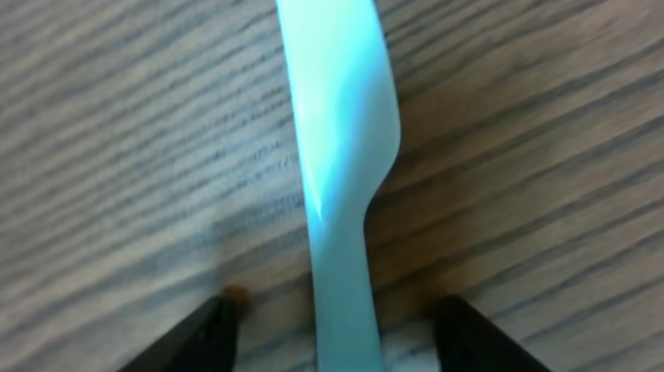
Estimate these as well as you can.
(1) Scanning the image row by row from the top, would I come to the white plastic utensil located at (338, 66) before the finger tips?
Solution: yes
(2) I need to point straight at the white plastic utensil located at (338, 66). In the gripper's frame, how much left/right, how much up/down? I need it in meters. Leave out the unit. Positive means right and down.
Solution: 0.002, -0.054
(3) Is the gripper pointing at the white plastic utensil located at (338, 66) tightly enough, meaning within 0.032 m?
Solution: no
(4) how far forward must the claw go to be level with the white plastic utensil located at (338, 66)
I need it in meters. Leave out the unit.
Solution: 0.015
